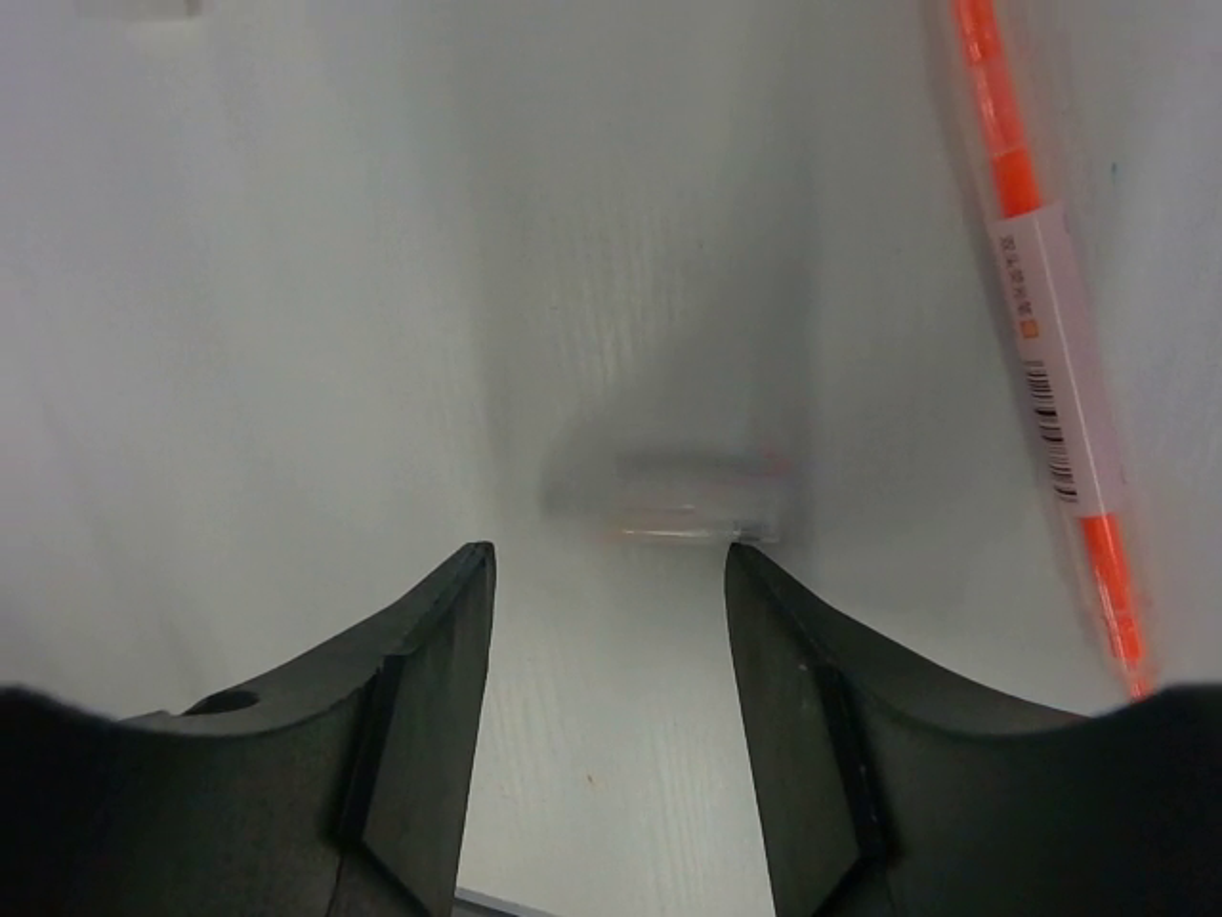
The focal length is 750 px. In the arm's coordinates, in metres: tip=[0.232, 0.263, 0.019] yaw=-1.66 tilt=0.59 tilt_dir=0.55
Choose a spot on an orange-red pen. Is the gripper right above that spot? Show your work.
Orange-red pen: pixel (1041, 277)
Where the gripper would land: (626, 542)
Gap right in the image ≈ 0.066 m
Gap up in the image ≈ 0.059 m
Image right, in the arm's axes = (cos(yaw), sin(yaw)) = (cos(-1.66), sin(-1.66)) = (-0.089, -0.996)
Image up, in the arm's axes = (-sin(yaw), cos(yaw)) = (0.996, -0.089)
Move = gap right × image right + gap up × image up = 0.066 × (-0.089, -0.996) + 0.059 × (0.996, -0.089) = (0.053, -0.071) m
Goal = tip + move = (0.232, 0.263) + (0.053, -0.071) = (0.285, 0.192) m
Length of the move = √(0.053² + (-0.071)²) = 0.089 m
Lined up (within 0.02 m)? 0.089 ≥ 0.02, so no
